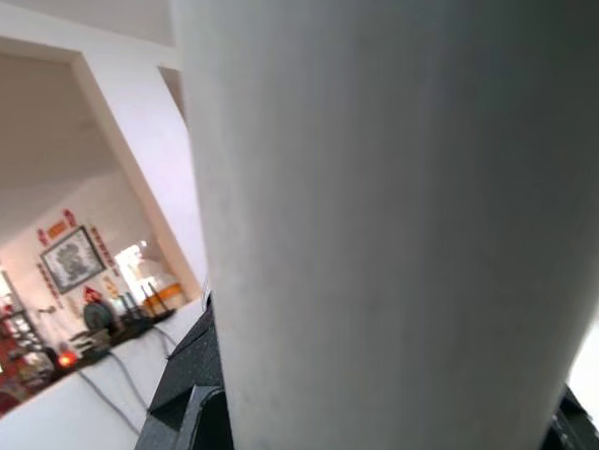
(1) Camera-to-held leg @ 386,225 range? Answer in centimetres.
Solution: 4.6 cm
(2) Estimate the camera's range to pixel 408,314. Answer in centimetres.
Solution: 5.0 cm
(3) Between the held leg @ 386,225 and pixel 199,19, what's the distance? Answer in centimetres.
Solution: 3.2 cm
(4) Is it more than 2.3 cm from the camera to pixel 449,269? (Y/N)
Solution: Y
